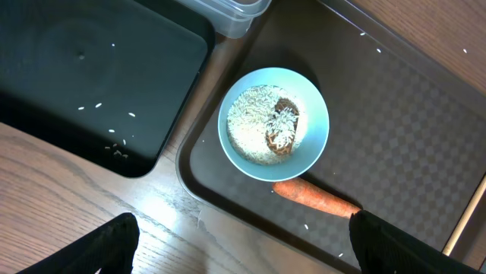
Prompt: Would a sideways shift to the camera's left take the gripper away from or toward the carrot?
Response: away from

Prompt: From the camera's view, if the gripper moved a little leftward, would the space between it and the carrot get larger or smaller?
Response: larger

